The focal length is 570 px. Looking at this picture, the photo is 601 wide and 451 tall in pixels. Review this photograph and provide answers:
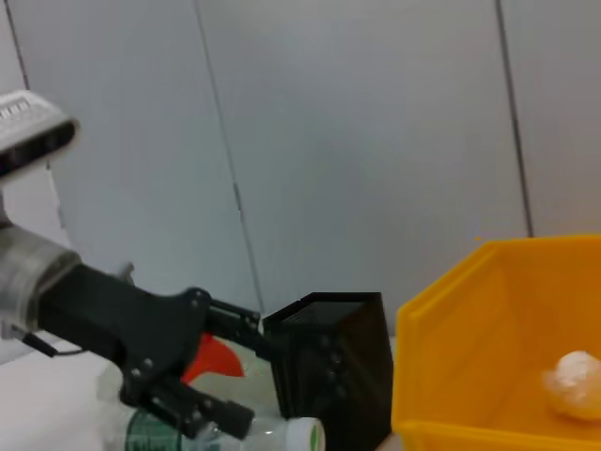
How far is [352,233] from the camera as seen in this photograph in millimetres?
714

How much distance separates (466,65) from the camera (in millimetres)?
586

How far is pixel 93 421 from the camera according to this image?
61.7cm

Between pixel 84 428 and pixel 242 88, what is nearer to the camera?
pixel 84 428

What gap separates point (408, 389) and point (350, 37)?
0.436 meters

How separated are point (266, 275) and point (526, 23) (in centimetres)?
46.1

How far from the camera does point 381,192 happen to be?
676 mm

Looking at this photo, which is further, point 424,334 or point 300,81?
point 300,81

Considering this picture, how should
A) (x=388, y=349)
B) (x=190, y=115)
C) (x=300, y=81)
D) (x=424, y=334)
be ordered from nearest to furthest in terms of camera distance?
(x=424, y=334) → (x=388, y=349) → (x=300, y=81) → (x=190, y=115)

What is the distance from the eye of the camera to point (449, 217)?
2.086 feet

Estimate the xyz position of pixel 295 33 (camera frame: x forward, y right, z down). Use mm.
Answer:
(692, -14, -234)

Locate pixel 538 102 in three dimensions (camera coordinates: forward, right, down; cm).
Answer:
(55.4, 22.3, -12.0)

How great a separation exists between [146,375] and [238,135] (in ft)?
1.597

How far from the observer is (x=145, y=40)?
834 millimetres

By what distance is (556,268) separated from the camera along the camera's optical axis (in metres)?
0.479

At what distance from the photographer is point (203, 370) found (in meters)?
0.566

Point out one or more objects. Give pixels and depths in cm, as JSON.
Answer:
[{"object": "grey wall", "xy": [376, 141], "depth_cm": 66.5}]

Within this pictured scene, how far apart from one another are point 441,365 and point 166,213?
606 mm
